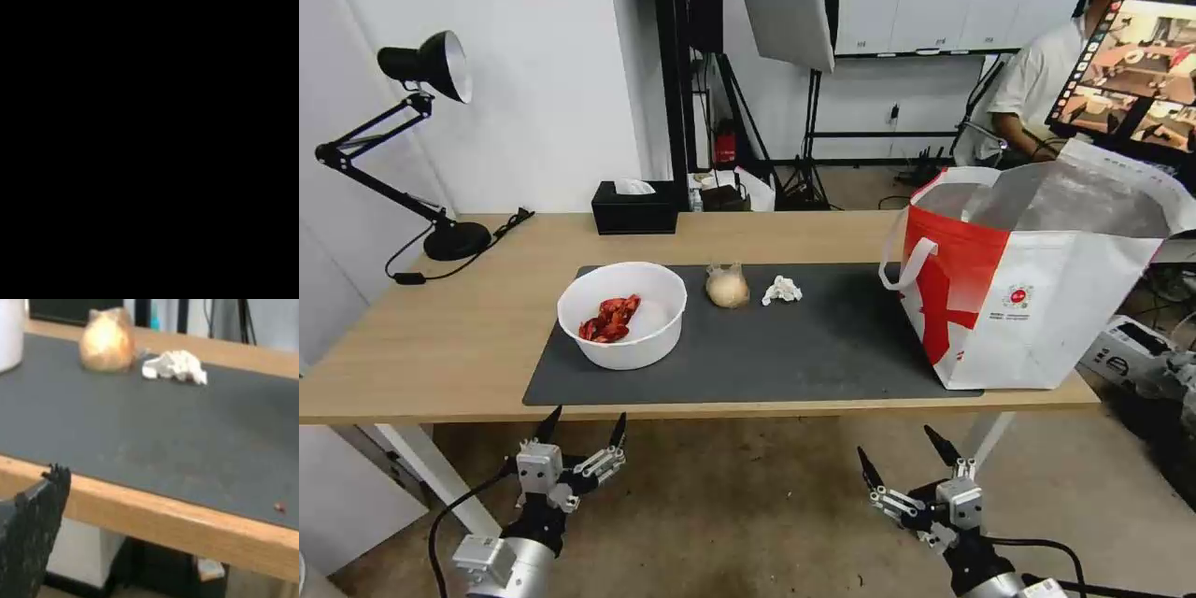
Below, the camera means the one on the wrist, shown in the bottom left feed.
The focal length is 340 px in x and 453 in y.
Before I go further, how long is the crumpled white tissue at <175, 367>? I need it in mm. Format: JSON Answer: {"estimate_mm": 88}
